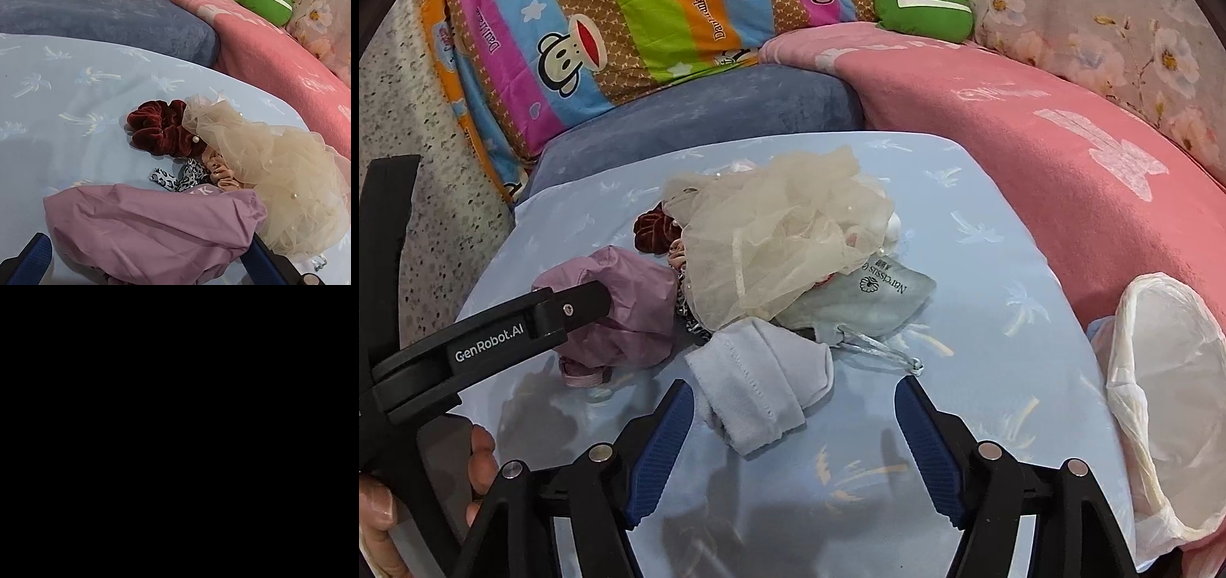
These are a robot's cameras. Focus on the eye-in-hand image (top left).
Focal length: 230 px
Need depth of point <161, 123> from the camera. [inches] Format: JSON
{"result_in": 8.5}
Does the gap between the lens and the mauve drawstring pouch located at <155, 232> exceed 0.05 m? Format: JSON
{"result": true}
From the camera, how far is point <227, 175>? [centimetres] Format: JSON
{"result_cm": 17.6}
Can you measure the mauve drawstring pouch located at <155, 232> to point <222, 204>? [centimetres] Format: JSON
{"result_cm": 3.4}
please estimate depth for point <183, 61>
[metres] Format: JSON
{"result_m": 0.381}
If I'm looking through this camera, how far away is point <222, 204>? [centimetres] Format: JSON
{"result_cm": 10.4}
